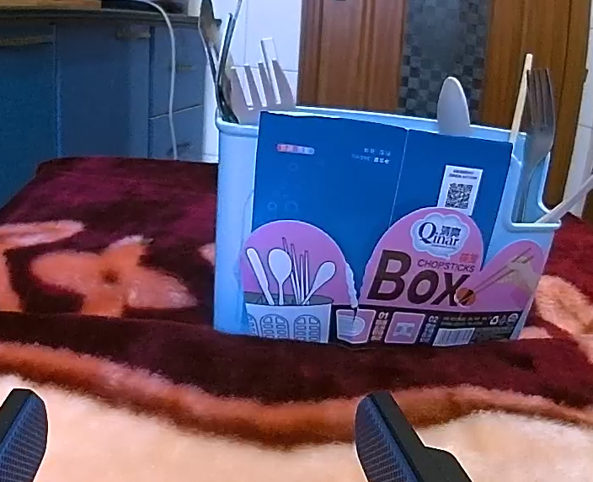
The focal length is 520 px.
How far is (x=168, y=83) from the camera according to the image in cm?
130.4

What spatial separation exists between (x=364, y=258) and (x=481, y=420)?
0.091 meters

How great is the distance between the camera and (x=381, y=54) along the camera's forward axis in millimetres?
1437

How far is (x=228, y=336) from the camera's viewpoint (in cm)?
25.4

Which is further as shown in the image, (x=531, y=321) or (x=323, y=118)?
(x=531, y=321)

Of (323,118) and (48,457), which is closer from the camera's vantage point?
(48,457)

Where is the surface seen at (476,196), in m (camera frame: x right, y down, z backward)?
(0.087, -0.021, -0.239)

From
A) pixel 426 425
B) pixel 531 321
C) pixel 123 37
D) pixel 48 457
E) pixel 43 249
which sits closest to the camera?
pixel 48 457

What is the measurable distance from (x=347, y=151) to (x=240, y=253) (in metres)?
0.069

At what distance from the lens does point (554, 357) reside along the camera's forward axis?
26.7cm

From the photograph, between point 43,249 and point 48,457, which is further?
point 43,249

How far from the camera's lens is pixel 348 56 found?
145.6 centimetres

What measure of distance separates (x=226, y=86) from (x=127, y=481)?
0.588 feet

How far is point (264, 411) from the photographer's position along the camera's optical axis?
0.674ft

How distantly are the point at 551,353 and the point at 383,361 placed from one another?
0.109 m

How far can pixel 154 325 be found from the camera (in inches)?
9.86

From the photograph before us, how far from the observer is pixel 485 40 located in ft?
4.491

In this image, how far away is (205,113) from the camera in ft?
5.266

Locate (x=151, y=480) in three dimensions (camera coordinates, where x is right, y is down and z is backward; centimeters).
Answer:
(-4.9, 8.5, -16.4)

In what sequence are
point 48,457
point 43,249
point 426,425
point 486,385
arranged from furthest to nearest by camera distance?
1. point 43,249
2. point 486,385
3. point 426,425
4. point 48,457

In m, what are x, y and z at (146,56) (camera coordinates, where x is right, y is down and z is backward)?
(-0.345, -0.447, -1.155)

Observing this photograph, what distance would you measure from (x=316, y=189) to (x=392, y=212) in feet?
0.121

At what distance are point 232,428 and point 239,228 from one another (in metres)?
0.092
